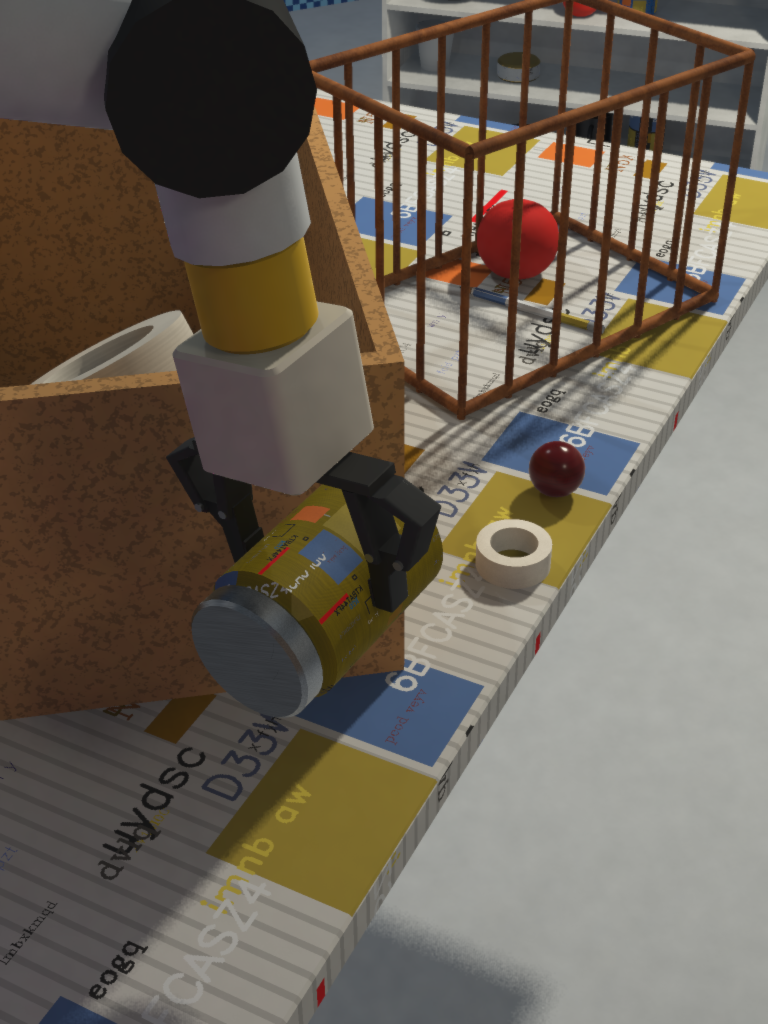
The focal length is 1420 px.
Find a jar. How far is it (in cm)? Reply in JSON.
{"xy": [298, 609], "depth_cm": 61.7}
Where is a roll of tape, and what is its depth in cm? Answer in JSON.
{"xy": [509, 566], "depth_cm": 91.6}
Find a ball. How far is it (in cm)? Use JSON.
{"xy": [556, 469], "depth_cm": 98.0}
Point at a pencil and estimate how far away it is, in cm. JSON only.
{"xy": [533, 309], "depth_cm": 120.9}
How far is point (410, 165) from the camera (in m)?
1.461
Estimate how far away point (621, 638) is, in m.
2.194
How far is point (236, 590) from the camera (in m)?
0.622
